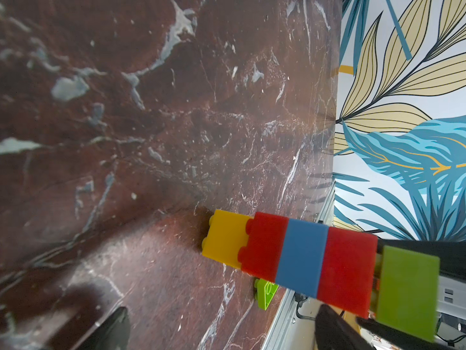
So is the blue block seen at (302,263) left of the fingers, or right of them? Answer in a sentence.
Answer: Relative to my fingers, the blue block seen at (302,263) is on my right.
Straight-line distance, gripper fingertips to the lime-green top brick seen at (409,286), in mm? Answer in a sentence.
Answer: The gap from the gripper tips to the lime-green top brick seen at (409,286) is around 80 mm.
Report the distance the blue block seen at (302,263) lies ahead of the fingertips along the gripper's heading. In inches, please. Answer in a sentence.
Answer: Along the tool axis, the blue block seen at (302,263) sits beyond the tool tip by 0.5 in.
